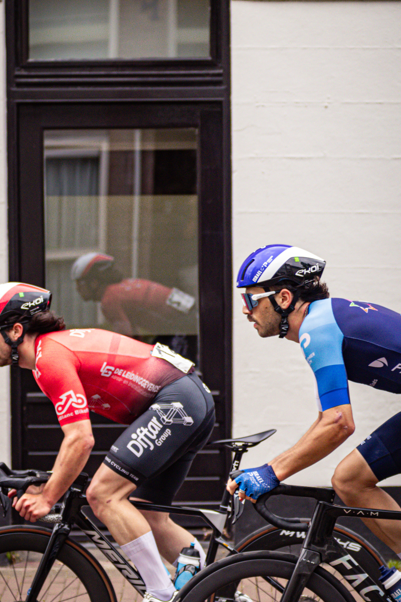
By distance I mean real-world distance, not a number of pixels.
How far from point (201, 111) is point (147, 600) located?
772cm

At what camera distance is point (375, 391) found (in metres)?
15.3

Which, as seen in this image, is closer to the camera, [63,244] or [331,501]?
[331,501]

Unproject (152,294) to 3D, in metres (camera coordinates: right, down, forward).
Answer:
(-0.40, -0.06, 16.27)

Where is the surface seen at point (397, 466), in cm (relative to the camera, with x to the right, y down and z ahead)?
(86, 72, 853)

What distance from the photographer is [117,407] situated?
31.2 ft

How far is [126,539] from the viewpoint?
8891 millimetres

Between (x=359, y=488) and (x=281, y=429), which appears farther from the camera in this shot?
(x=281, y=429)

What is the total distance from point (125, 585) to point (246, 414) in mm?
2642

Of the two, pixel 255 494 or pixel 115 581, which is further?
pixel 115 581

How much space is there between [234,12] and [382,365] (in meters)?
7.87

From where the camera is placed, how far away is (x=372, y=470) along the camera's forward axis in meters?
8.50

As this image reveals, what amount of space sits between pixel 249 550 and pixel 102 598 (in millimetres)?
723

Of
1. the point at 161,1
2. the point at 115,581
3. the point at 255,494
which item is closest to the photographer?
the point at 255,494

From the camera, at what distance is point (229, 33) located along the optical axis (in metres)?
15.7

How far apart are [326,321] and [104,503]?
1.62 m

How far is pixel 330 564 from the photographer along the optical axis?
8.06 metres

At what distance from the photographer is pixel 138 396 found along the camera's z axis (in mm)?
9405

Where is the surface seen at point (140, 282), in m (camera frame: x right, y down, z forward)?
(-0.50, -0.15, 16.32)

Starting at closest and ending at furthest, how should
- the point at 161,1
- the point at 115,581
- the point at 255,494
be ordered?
the point at 255,494, the point at 115,581, the point at 161,1

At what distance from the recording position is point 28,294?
9.20m

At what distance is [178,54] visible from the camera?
1626 cm

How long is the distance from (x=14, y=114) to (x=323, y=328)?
8.40 meters
